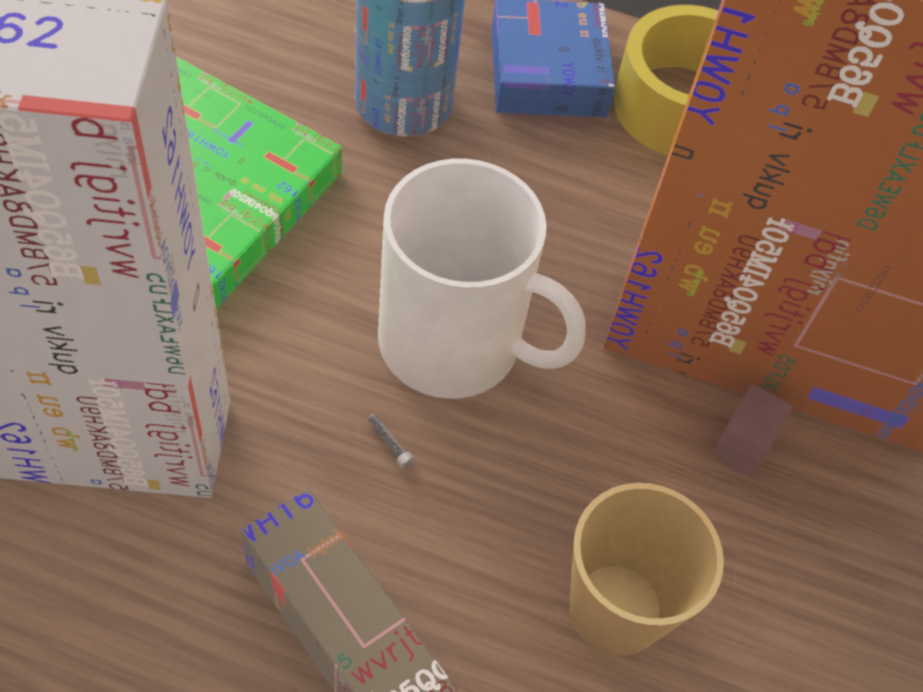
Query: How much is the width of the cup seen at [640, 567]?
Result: A gripper closing on the cup seen at [640, 567] needs an opening of about 7.0 cm.
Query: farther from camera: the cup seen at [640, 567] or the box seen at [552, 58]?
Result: Comparing the cup seen at [640, 567] with the box seen at [552, 58], the object at greater depth is the box.
